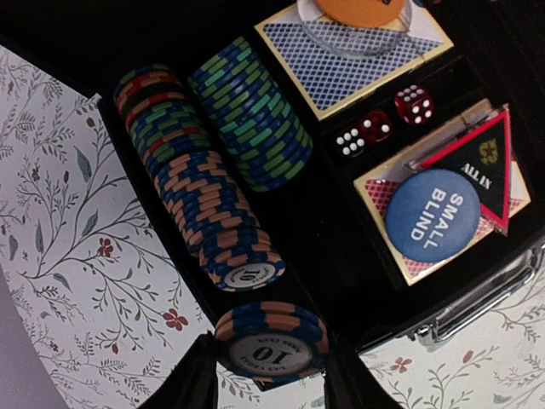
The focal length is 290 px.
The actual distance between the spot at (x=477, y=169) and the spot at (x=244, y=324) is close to 12.5 centimeters.
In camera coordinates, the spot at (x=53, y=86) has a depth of 19.4 centimeters.
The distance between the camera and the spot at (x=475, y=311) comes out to 14.7 centimeters.
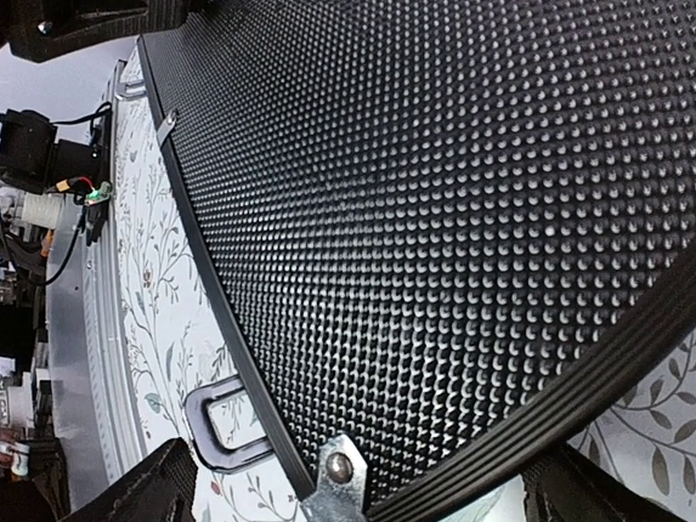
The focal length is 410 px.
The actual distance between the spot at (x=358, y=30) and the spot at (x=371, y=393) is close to 7.0 centimeters.
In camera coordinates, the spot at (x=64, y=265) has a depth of 58.3 centimeters.
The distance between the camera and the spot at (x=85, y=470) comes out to 43.0 centimeters.
